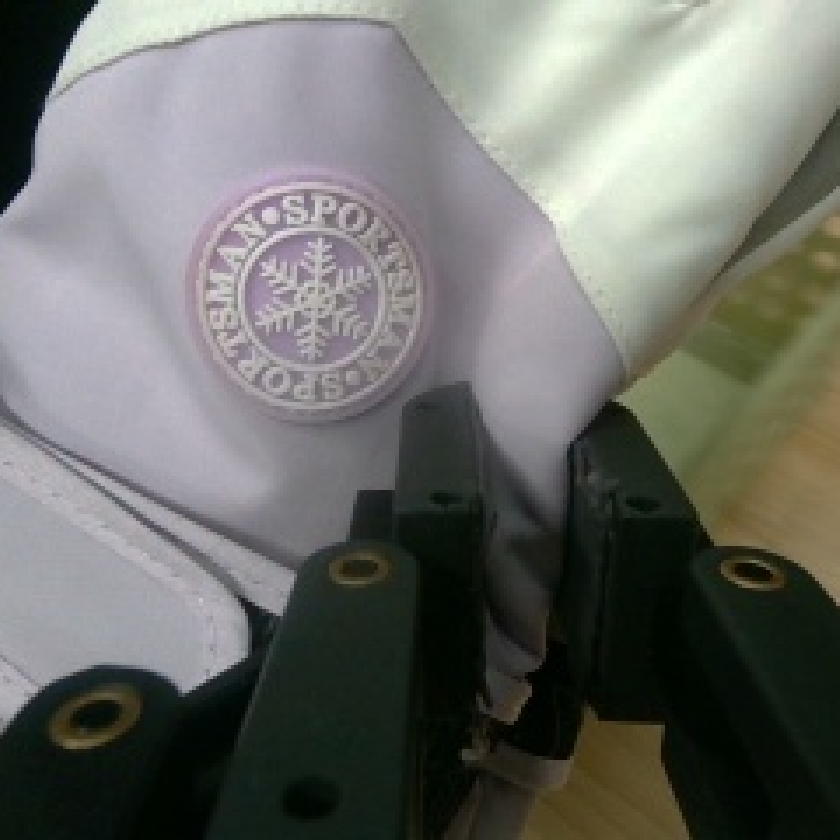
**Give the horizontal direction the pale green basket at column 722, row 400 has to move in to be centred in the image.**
left

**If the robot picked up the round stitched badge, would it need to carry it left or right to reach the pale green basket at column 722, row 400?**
right

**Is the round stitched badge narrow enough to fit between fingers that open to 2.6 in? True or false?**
true

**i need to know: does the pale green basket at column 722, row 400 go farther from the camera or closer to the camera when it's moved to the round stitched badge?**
closer

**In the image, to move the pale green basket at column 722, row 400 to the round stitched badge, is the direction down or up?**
up

